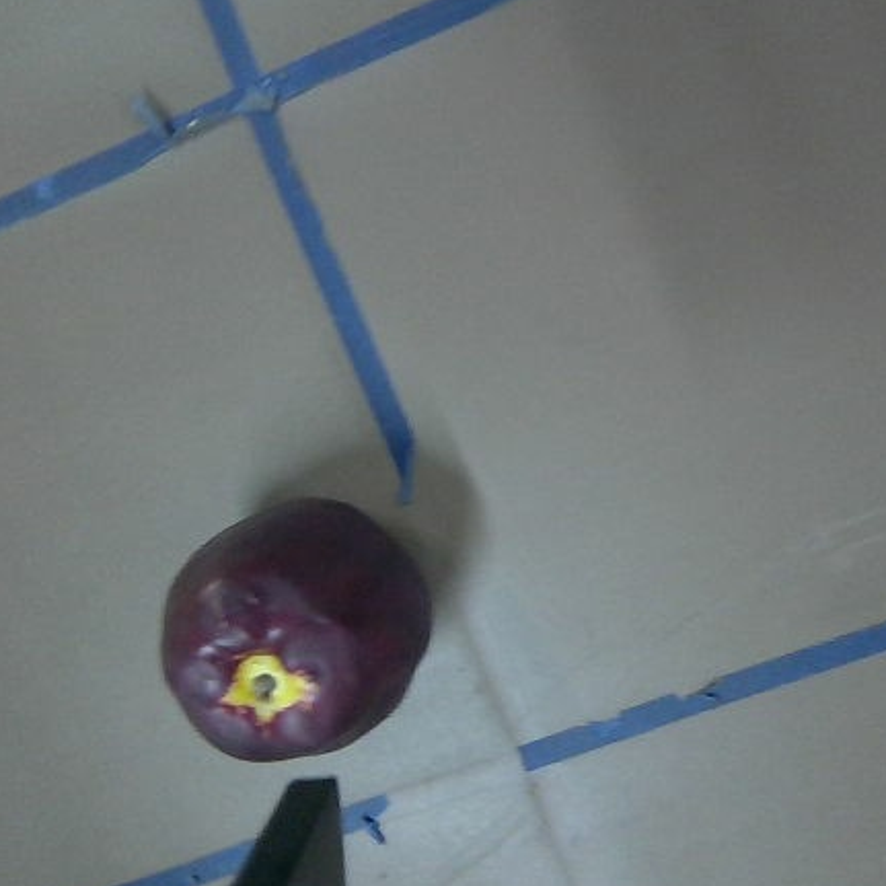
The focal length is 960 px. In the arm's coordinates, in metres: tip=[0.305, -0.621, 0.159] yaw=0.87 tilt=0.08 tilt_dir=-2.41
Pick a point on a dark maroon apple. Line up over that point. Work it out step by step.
Dark maroon apple: pixel (297, 619)
Going straight down, the gripper lands at: (630, 575)
Offset right in the picture ≈ -0.089 m
Offset up in the picture ≈ 0.003 m
Picture right, in the arm's axes = (cos(yaw), sin(yaw)) = (cos(0.87), sin(0.87)) = (0.645, 0.764)
Picture up, in the arm's axes = (-sin(yaw), cos(yaw)) = (-0.764, 0.645)
Move = offset right * picture right + offset up * picture up = -0.089 * (0.645, 0.764) + 0.003 * (-0.764, 0.645) = (-0.060, -0.066) m
New position = tip + move = (0.305, -0.621) + (-0.060, -0.066) = (0.245, -0.687) m
Length of the move = sqrt((-0.060)^2 + (-0.066)^2) = 0.089 m
Lined up to begin with (within 0.02 m)? 0.089 >= 0.02, so no
